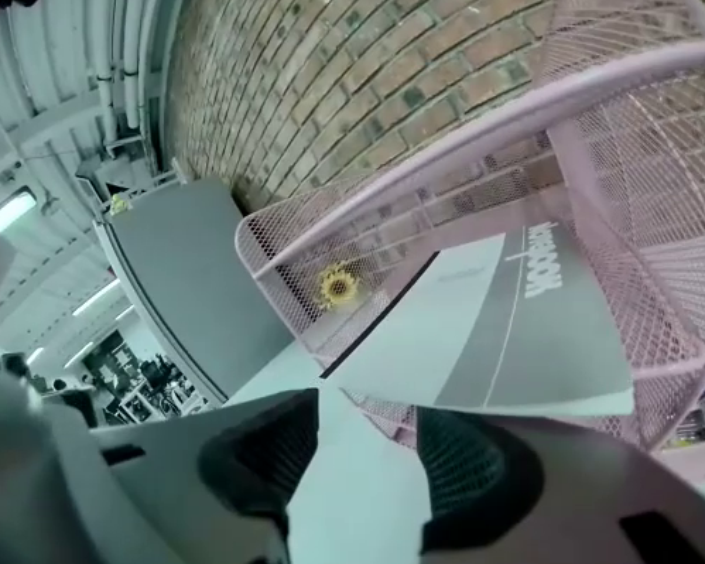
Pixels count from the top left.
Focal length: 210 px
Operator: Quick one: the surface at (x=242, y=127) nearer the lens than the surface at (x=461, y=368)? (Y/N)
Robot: N
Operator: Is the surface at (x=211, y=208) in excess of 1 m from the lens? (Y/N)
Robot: N
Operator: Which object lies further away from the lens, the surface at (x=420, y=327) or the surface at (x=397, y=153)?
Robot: My answer is the surface at (x=397, y=153).
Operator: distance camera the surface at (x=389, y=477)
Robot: 0.185 m or so.
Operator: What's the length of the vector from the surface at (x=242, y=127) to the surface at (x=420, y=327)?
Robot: It comes to 0.916 m.
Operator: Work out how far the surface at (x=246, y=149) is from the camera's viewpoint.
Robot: Somewhere near 0.697 m.
